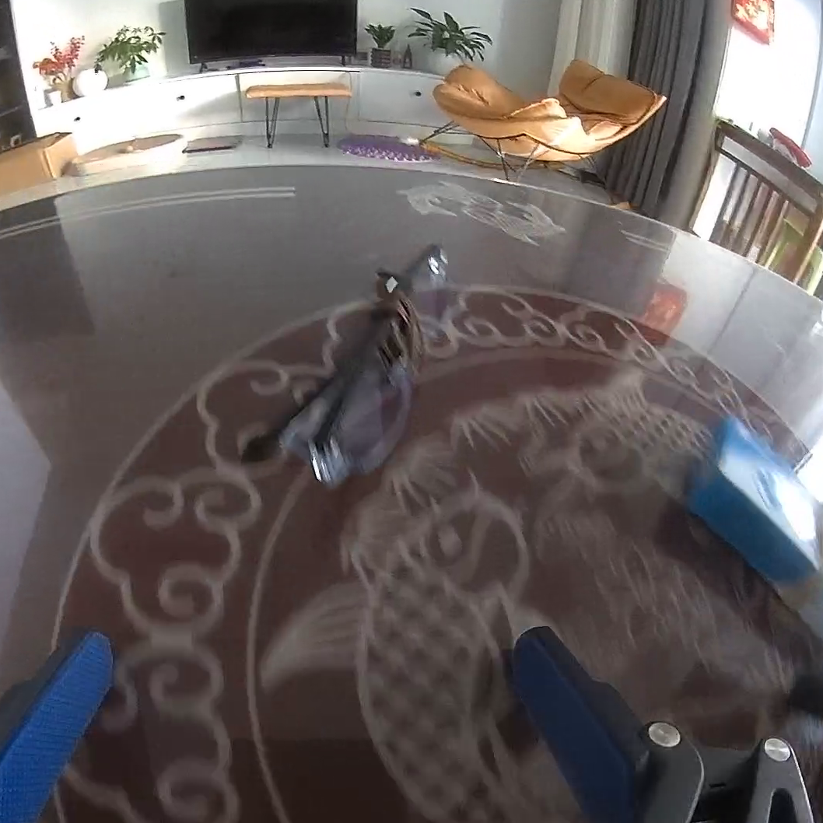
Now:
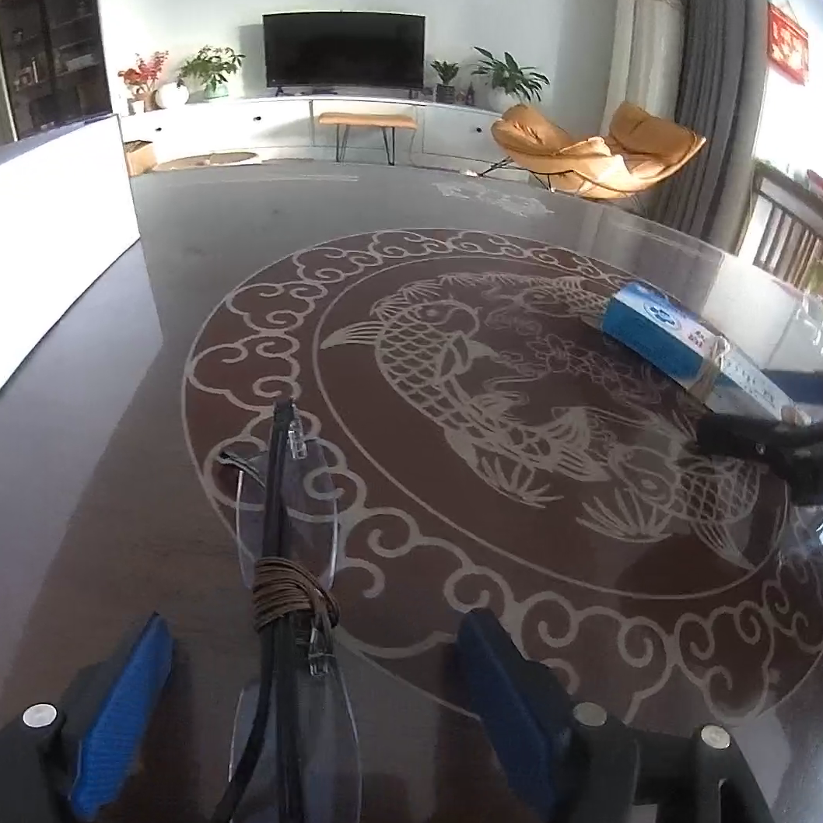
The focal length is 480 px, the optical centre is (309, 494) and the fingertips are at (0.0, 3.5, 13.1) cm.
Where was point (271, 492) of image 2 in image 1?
out of view
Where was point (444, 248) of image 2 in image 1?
[444, 340]
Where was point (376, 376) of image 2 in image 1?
[368, 756]
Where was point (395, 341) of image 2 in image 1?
[392, 645]
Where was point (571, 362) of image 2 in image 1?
[657, 609]
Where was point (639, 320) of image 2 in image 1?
[742, 504]
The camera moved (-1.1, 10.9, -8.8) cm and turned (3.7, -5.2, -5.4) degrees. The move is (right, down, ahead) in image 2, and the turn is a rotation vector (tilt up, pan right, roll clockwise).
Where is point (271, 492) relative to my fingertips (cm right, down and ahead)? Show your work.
Match in image 1: out of view, so can't triangulate
Depth by eye ≈ 13.6 cm
Right of the camera = (x - centre x) · depth / focal length = (271 - 309) · 13.6 / 480 = -1.1 cm
Down from the camera = (y - centre y) · depth / focal length = (492 - 494) · 13.6 / 480 = -0.1 cm
Offset = (right, down, depth) - fingertips = (-1.1, -0.1, 13.6) - (0.0, 3.5, 13.1) = (-1.1, -3.6, 0.5) cm
Would closing now pinch that exact spot? no
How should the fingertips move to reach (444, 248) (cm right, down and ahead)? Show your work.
Match in image 1: (444, 340)
Lens distortion: too large to triangulate
Depth by eye ≈ 25.7 cm
Right of the camera ≈ 8.3 cm
Down from the camera ≈ -15.0 cm
Offset = (right, down, depth) - fingertips = (8.3, -15.0, 25.7) - (0.0, 3.5, 13.1) = (8.3, -18.5, 12.6) cm
Would closing now pinch that exact spot? no
